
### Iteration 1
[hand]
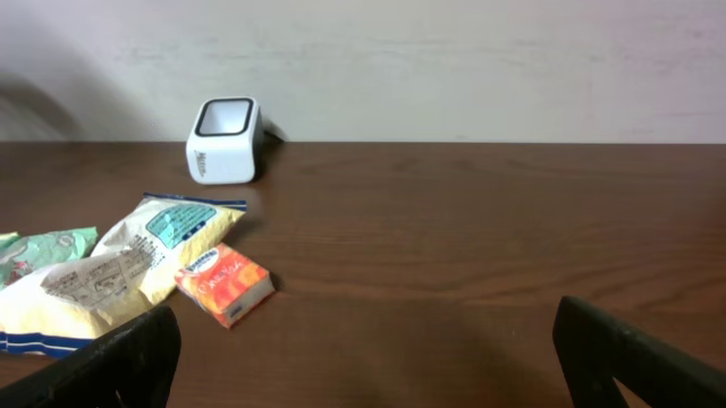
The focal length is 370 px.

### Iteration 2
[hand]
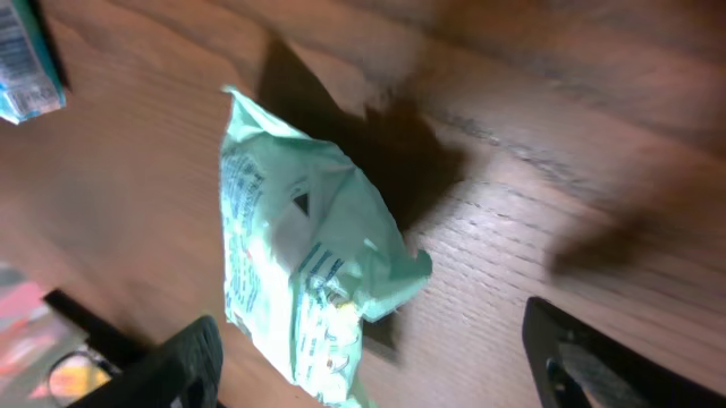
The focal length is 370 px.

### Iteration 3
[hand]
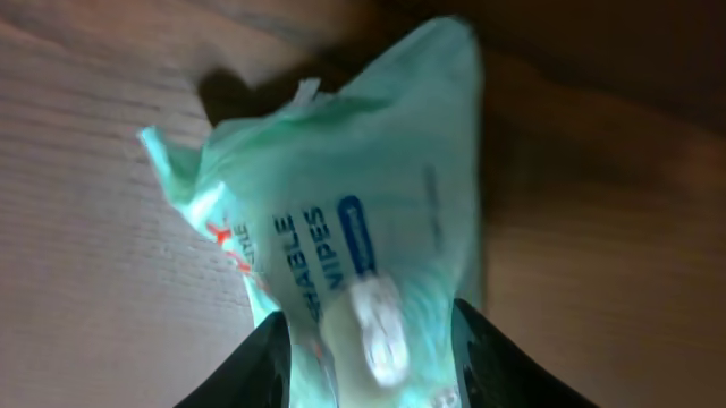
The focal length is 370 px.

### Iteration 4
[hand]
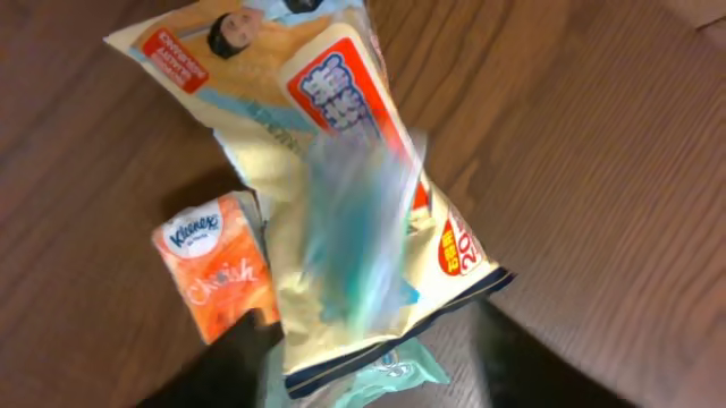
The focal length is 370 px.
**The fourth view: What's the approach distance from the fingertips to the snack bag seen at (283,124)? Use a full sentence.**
Along where the gripper points, the separation between its tips and the snack bag seen at (283,124) is 0.116 metres.

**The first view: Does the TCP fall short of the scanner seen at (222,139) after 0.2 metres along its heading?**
yes

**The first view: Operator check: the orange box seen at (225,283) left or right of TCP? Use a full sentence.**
Compared with the jaws, the orange box seen at (225,283) is off to the left.

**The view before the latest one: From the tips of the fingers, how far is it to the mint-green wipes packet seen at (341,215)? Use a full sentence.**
From the end effector fingertips to the mint-green wipes packet seen at (341,215) it is 0.032 metres.

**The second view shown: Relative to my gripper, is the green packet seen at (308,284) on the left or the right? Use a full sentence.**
Relative to the gripper, the green packet seen at (308,284) is on the left.

